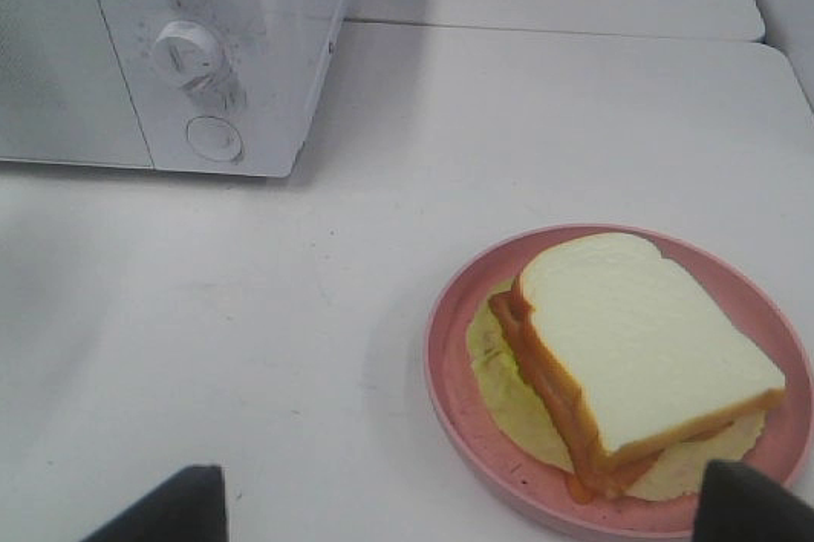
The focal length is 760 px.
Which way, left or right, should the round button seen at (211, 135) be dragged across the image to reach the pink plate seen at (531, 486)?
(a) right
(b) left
a
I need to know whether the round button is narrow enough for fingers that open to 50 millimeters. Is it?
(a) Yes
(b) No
a
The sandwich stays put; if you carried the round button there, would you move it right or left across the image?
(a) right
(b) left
a
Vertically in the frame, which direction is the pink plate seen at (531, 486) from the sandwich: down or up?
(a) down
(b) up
a
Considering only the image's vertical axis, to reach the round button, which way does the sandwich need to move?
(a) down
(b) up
b
